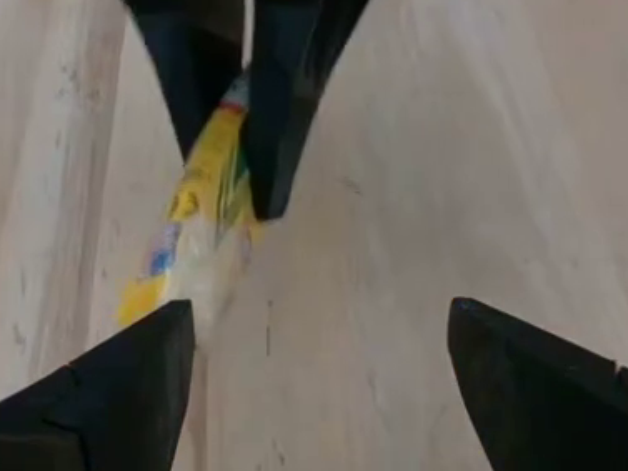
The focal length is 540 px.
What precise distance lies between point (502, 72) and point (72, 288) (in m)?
0.188

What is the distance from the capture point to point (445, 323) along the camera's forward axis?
17.9 centimetres

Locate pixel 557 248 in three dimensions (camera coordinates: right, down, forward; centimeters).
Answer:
(7.9, 0.4, 18.4)

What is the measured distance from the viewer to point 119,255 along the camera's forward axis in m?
0.207

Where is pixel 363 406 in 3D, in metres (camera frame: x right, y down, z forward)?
(0.015, 0.053, 0.171)

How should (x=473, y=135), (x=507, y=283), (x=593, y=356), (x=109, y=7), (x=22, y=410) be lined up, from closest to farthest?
(x=22, y=410) < (x=593, y=356) < (x=507, y=283) < (x=473, y=135) < (x=109, y=7)

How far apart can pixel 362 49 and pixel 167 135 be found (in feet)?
0.302

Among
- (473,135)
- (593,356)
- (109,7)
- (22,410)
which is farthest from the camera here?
(109,7)

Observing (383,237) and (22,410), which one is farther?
(383,237)

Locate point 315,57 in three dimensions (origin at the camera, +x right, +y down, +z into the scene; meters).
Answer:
(0.000, -0.043, 0.129)

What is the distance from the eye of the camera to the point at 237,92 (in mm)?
137

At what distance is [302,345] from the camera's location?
0.597ft

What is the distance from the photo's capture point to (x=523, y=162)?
20.0 cm

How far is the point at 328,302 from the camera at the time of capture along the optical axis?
0.187 metres

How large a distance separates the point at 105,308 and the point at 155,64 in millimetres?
105

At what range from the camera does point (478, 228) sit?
0.191 meters

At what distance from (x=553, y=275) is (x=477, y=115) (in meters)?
0.068

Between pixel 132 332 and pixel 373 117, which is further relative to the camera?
pixel 373 117

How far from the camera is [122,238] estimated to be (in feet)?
0.690

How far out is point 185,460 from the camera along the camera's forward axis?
0.171 metres

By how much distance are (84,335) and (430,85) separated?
166mm

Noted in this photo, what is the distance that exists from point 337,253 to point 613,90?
0.119 metres

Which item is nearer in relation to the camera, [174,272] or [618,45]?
[174,272]
